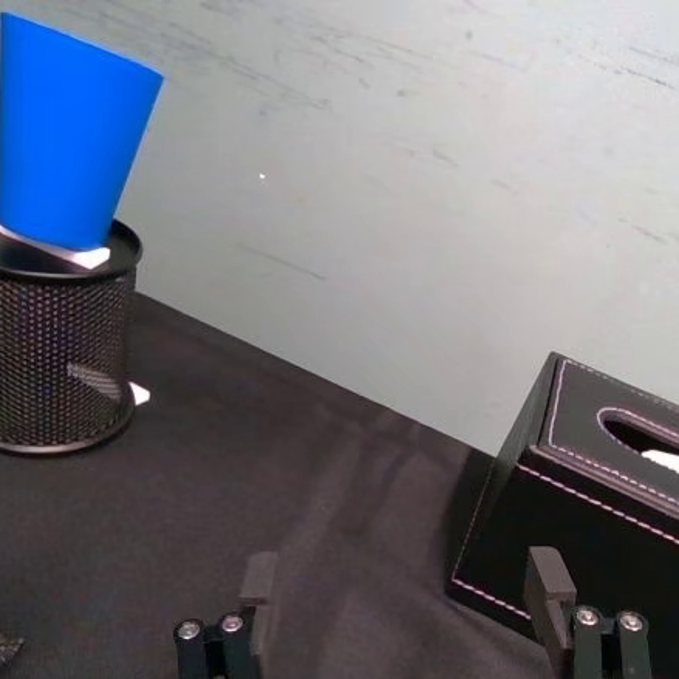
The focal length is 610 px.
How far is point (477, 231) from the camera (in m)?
0.664
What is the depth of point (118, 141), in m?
0.249
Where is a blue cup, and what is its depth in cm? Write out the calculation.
Position in the image: (78, 101)
Edge pixels: (16, 232), (84, 41)
Size in the image = √((84 − 16)² + (232 − 41)²) = 203 px
Actual size ≈ 8.2 cm
Depth = focal length × actual size / size in the image = 610 × 8.2 / 203 = 24.6 cm
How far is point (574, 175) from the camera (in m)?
0.613
